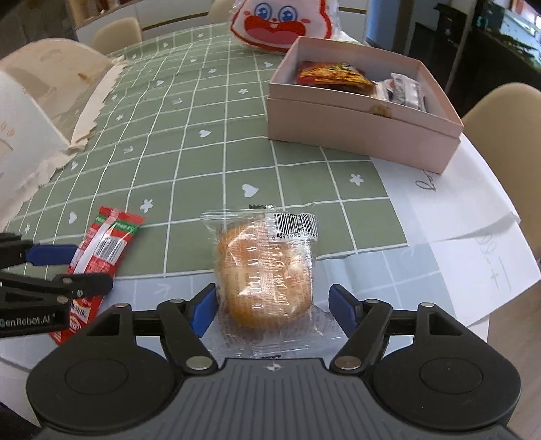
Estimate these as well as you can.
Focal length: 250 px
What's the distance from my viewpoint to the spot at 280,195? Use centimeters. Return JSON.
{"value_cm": 22.0}
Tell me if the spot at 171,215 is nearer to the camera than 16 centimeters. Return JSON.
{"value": false}
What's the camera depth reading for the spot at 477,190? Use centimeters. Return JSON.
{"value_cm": 21.1}
